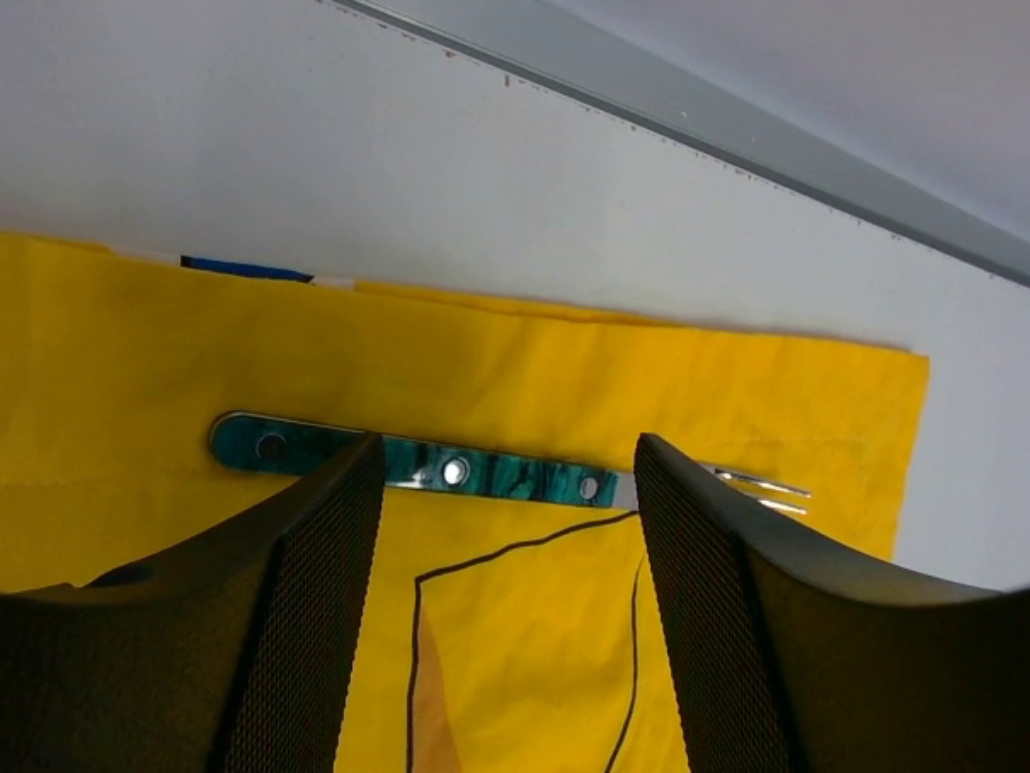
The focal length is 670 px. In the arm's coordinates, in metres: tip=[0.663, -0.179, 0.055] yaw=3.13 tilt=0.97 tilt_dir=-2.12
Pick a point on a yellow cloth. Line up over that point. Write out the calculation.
Yellow cloth: pixel (109, 356)
Spot straight below the gripper: (443, 431)
Offset right in the picture: about -0.073 m
Offset up in the picture: about 0.023 m
Picture right, in the arm's axes = (cos(yaw), sin(yaw)) = (cos(3.13), sin(3.13)) = (-1.000, 0.012)
Picture up, in the arm's axes = (-sin(yaw), cos(yaw)) = (-0.012, -1.000)
Move = offset right * picture right + offset up * picture up = -0.073 * (-1.000, 0.012) + 0.023 * (-0.012, -1.000) = (0.073, -0.024) m
Target = tip + move = (0.663, -0.179) + (0.073, -0.024) = (0.736, -0.203) m
Distance to move = sqrt(0.073^2 + (-0.024)^2) = 0.077 m
Already lined up (within 0.02 m)? 0.077 >= 0.02, so no
